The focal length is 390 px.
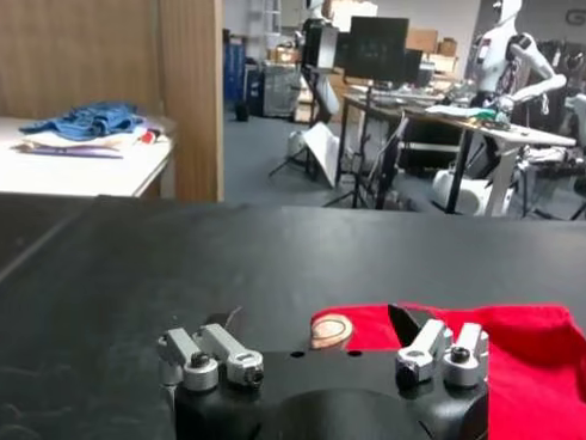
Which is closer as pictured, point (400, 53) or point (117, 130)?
point (117, 130)

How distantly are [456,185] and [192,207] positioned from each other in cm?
216.8

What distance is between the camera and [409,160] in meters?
4.027

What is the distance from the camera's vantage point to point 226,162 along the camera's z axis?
148.03 inches

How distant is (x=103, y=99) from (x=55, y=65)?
157mm

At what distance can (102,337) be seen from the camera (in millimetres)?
333

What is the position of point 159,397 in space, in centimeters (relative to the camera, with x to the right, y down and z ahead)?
(-9.6, 12.7, 28.1)

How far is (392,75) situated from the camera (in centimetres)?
208.7

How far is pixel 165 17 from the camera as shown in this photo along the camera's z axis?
3.989 feet

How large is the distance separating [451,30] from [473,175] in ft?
15.435

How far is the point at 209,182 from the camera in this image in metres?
1.081

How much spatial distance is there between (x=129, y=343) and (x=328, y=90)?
3.665 metres

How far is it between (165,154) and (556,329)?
876 mm

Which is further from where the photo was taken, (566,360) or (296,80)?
(296,80)

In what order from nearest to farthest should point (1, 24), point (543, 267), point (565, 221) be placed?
point (543, 267), point (565, 221), point (1, 24)

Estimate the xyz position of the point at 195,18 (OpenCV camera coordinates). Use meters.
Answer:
(-0.245, -0.503, 0.985)

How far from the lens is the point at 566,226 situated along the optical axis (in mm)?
666

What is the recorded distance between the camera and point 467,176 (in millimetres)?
2971

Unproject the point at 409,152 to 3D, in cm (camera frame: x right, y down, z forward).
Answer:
(120.0, -68.9, 398.3)

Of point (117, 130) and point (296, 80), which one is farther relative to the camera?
point (296, 80)

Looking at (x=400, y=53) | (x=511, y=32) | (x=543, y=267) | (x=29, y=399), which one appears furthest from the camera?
(x=511, y=32)

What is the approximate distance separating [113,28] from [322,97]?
2.705 m

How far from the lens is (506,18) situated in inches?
98.51
